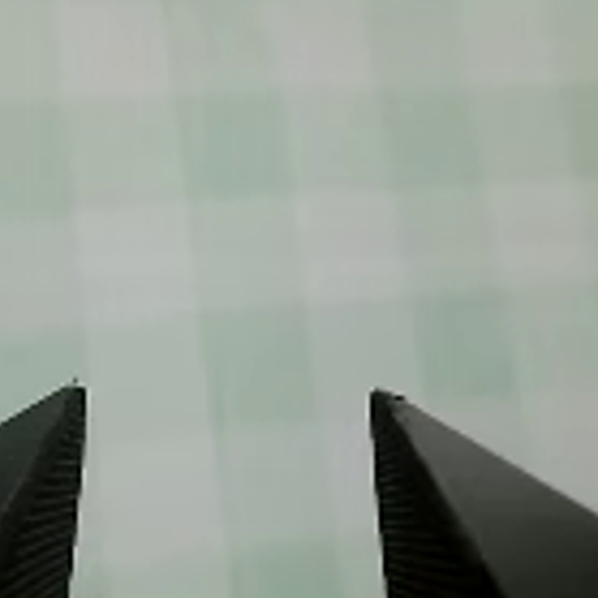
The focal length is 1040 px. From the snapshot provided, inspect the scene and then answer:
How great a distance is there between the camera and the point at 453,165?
0.373m

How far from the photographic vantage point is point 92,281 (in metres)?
0.330

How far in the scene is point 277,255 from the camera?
13.76 inches

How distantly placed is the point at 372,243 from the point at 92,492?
126 millimetres

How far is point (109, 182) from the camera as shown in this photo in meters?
0.336

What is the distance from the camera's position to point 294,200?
0.354m

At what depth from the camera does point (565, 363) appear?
14.84 inches

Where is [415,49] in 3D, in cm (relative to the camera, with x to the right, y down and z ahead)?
(4.2, -9.0, 37.4)

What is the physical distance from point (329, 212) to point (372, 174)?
22 mm

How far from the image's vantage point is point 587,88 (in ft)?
1.287

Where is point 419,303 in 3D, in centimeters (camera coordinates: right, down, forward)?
(4.2, 0.1, 36.3)

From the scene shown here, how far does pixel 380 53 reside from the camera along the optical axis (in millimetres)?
370

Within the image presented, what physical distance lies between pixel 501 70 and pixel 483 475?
30.9 cm

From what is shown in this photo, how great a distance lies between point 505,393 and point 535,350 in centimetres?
2.0

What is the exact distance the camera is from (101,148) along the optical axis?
337 mm

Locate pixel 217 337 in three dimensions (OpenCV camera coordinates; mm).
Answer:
(-27, 13, 340)

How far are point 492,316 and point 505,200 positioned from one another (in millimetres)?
43

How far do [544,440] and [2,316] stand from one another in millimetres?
192
